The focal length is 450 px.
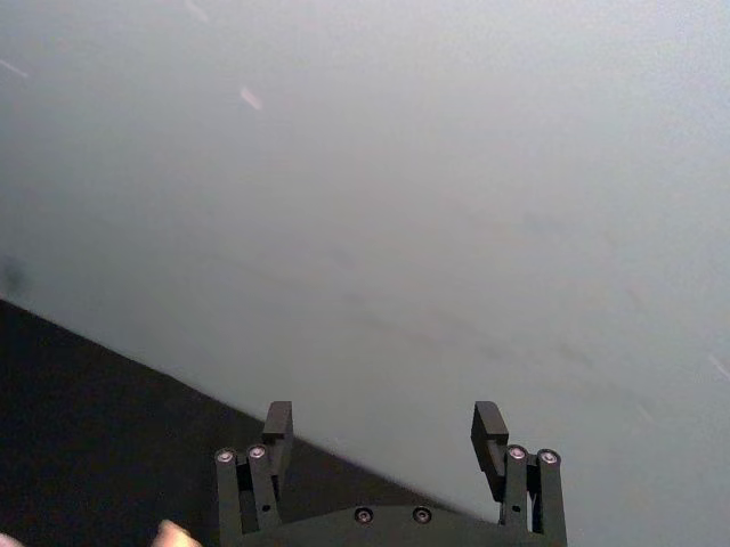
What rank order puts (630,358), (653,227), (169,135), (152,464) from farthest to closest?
(169,135)
(152,464)
(630,358)
(653,227)

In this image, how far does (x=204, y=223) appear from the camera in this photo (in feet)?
1.727

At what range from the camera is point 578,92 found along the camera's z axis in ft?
1.083

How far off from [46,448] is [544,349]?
1.582ft

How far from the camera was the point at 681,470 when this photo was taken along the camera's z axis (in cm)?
34.6

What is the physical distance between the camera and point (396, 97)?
0.395 m

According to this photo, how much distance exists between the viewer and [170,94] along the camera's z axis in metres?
0.513

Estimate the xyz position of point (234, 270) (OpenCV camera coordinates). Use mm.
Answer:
(-148, -4, 518)

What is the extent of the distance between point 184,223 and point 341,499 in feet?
1.174

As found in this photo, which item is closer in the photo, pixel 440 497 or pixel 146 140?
pixel 440 497

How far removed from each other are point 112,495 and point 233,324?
20.7 centimetres

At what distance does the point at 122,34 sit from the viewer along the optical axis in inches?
20.89

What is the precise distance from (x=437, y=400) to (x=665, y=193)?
0.843ft

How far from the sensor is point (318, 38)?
1.370 ft

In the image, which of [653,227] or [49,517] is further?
[49,517]

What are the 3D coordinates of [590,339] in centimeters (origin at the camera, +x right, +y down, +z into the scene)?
(18.3, 5.2, 35.9)

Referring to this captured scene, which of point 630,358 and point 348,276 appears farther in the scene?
point 348,276

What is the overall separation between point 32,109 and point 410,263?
23.67 inches

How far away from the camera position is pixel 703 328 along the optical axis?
0.322 meters

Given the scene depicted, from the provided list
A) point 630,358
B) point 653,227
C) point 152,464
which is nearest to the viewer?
point 653,227

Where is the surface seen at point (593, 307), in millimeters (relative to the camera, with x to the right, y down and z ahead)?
(183, 26, 353)

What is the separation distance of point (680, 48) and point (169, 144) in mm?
497

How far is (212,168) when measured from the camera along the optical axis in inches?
19.87
